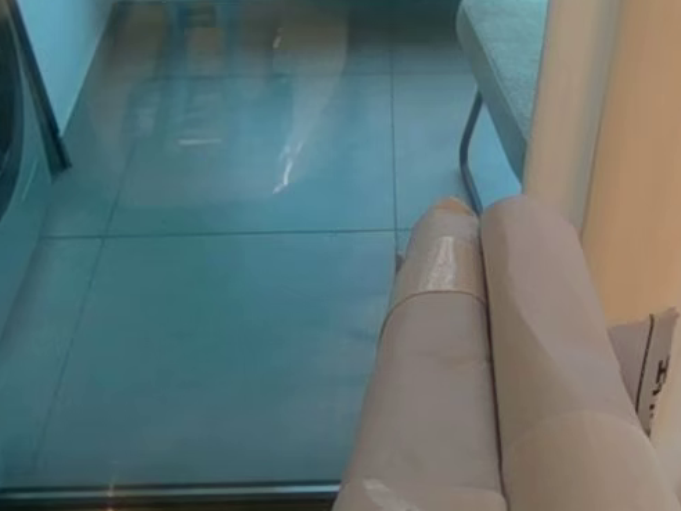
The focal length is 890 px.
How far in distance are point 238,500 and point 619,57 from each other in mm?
962

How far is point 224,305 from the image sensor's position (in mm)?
1022

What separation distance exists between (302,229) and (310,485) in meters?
0.506

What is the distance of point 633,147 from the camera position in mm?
567

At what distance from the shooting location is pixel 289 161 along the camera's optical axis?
0.871 meters

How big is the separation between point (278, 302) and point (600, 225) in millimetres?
476

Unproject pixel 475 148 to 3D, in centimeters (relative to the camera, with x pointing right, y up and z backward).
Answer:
(12.8, 9.8, -84.2)

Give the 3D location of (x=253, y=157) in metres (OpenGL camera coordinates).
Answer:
(-0.081, 0.091, -0.869)

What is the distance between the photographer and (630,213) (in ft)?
1.985

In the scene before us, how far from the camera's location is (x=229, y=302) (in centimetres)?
101.8

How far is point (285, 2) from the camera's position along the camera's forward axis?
0.755m

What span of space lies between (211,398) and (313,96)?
48.0 cm

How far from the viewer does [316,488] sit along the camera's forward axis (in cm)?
130.1

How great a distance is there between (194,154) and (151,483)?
61.4 centimetres

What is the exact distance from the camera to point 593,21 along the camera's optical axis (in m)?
0.534

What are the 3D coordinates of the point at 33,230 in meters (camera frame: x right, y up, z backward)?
(-0.315, 0.023, -0.953)

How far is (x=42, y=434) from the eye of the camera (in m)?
1.214

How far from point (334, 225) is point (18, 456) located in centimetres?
62.5
